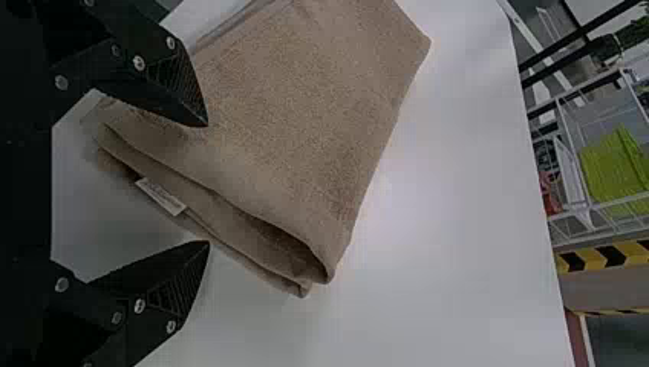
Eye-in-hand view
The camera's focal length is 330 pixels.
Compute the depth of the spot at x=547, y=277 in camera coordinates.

47.5cm

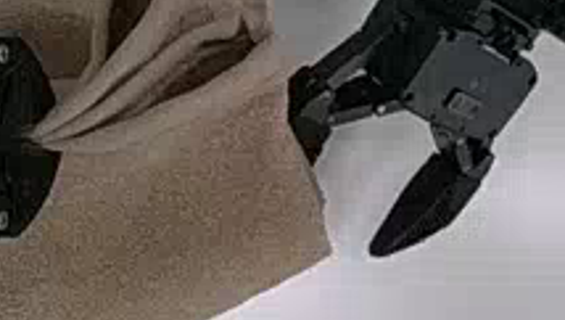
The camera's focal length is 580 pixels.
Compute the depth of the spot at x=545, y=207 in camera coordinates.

58.1cm

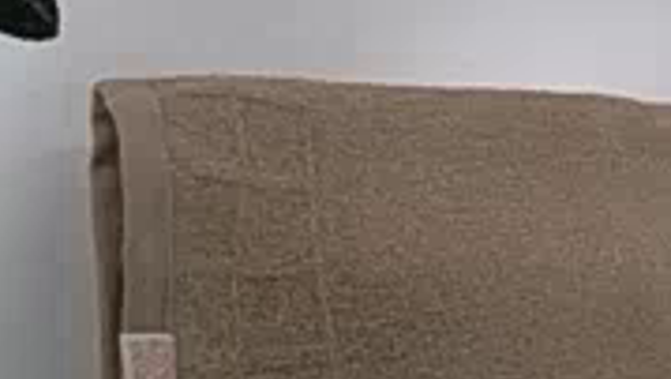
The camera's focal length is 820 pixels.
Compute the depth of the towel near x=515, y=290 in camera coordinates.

30.3cm

